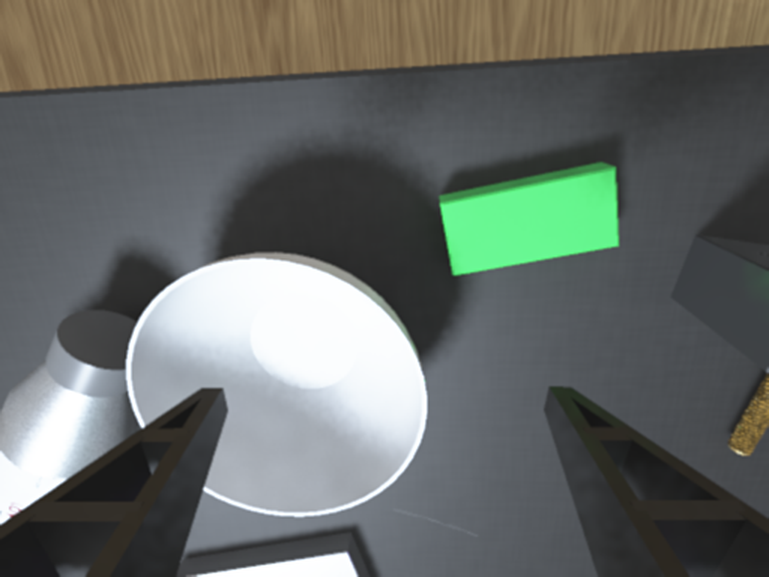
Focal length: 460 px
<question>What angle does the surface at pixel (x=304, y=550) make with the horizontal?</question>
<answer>Around 89°</answer>
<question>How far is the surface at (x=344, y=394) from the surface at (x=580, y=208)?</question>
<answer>Around 10.7 centimeters</answer>
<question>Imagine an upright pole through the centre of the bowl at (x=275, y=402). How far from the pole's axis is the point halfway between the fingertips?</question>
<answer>Around 4.6 centimeters</answer>
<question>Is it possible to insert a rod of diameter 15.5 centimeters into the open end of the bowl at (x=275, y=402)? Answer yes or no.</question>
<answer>No</answer>
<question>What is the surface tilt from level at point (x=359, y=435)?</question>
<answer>Around 53°</answer>
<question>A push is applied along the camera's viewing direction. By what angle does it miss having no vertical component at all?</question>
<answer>Around 68°</answer>
